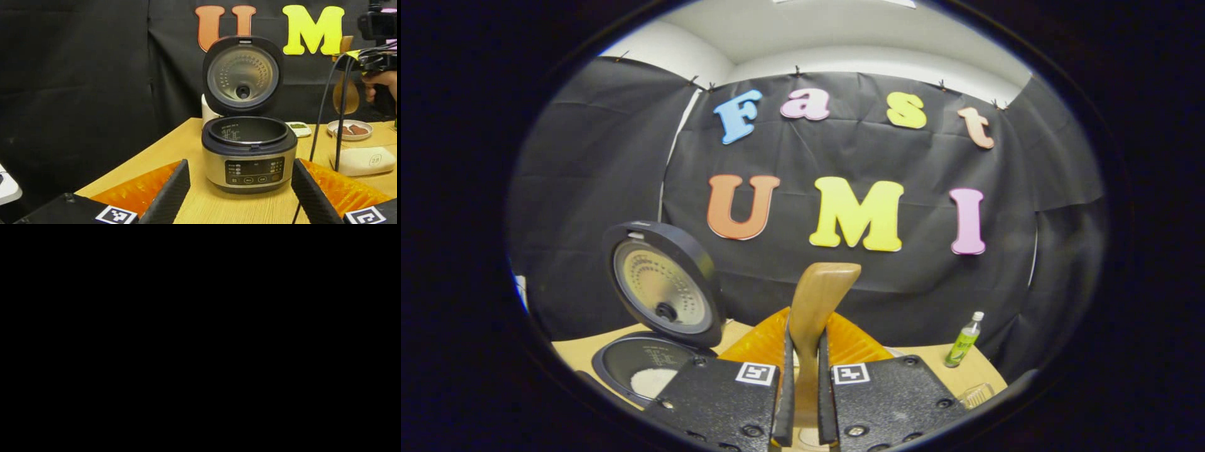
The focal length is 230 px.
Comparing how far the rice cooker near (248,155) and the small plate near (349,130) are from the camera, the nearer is the rice cooker.
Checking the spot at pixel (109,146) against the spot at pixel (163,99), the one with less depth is the spot at pixel (109,146).
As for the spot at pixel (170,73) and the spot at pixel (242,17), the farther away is the spot at pixel (170,73).
